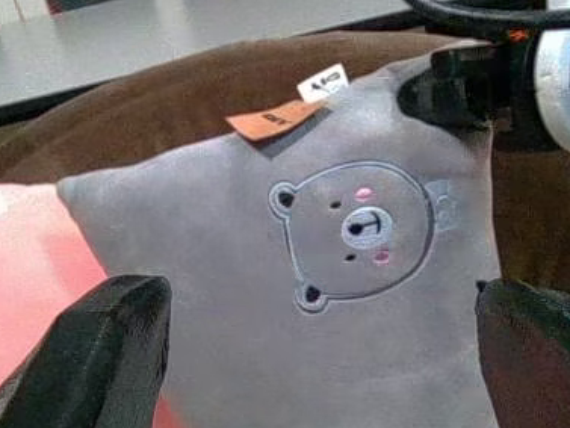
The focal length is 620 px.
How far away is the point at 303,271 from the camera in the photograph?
34.0 cm

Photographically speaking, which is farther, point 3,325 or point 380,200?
point 3,325

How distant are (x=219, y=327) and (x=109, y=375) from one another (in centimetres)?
29.0

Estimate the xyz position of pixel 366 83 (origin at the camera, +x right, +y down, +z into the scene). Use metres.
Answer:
(0.047, -0.075, 0.360)

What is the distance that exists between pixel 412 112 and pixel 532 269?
372 millimetres

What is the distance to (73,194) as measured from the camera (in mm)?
389

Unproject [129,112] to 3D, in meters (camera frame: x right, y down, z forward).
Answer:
(-0.181, -0.117, 0.719)

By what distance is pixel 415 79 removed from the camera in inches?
13.43

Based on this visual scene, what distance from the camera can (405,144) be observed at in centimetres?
32.9

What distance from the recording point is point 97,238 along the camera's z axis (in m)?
0.377

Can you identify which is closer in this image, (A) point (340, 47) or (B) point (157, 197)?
(B) point (157, 197)

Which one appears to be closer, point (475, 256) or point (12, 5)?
point (475, 256)

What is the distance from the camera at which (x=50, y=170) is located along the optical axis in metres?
0.678

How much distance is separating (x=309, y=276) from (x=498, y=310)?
245 mm

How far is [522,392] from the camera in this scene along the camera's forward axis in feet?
0.285

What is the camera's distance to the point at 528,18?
0.201 metres

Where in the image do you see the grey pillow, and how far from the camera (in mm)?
[374, 319], 340 mm

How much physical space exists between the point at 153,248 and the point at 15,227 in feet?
0.695
